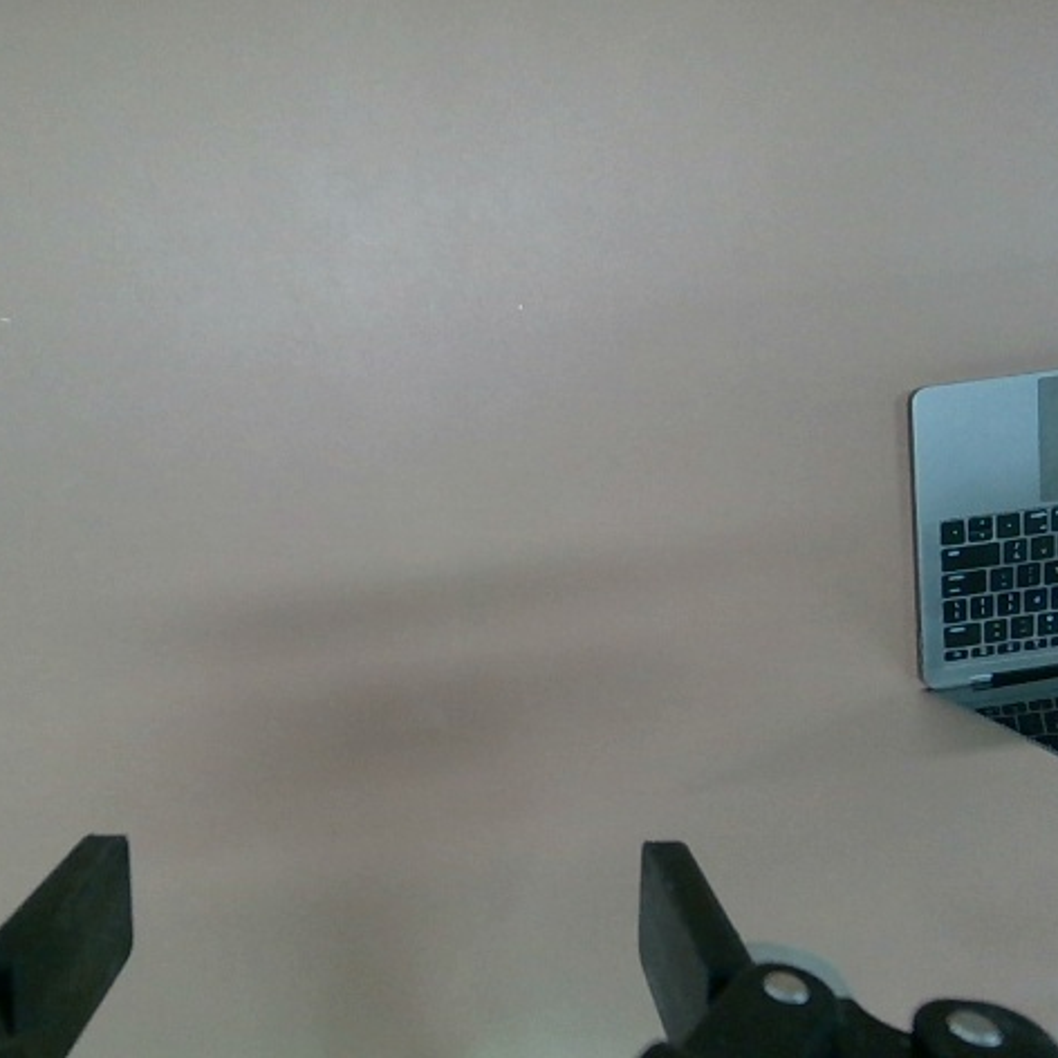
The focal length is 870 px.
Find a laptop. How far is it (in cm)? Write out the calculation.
Location: (1032, 465)
Edge pixels: (1032, 373), (1032, 738)
Apparent size = 738 − 373 = 365 px
Actual size ≈ 24.3 cm
Distance from the camera = focal length × actual size ÷ apparent size = 870 × 24.3 ÷ 365 = 57.9 cm
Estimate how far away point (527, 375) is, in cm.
56.4
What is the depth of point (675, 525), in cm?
58.3
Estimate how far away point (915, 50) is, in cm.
53.7
